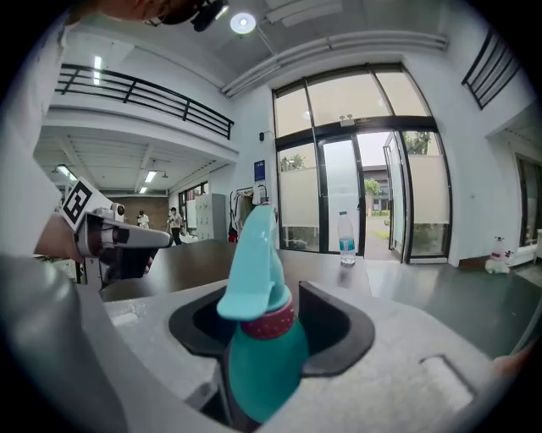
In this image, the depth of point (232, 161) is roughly ten feet.
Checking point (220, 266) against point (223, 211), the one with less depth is point (220, 266).
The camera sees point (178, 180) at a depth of fifteen feet.
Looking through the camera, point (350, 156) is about seven feet away.
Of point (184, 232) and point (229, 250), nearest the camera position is point (229, 250).
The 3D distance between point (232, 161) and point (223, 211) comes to four feet.
